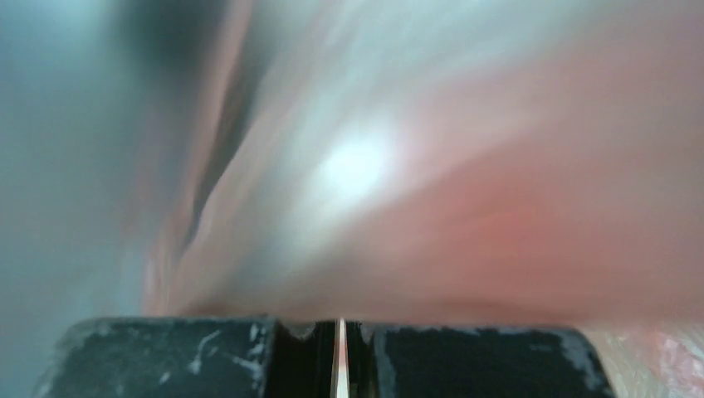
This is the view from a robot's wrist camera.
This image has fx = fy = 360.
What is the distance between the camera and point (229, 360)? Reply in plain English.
The camera is separated from point (229, 360) by 3.1 cm.
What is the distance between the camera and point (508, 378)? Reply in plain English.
The camera is separated from point (508, 378) by 3.0 cm.
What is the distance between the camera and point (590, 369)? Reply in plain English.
The camera is separated from point (590, 369) by 3.1 cm.
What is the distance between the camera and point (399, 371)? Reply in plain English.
The camera is separated from point (399, 371) by 3.1 cm.
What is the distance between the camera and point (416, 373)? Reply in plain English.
The camera is separated from point (416, 373) by 3.0 cm.
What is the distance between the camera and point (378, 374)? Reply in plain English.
The camera is separated from point (378, 374) by 3.3 cm.
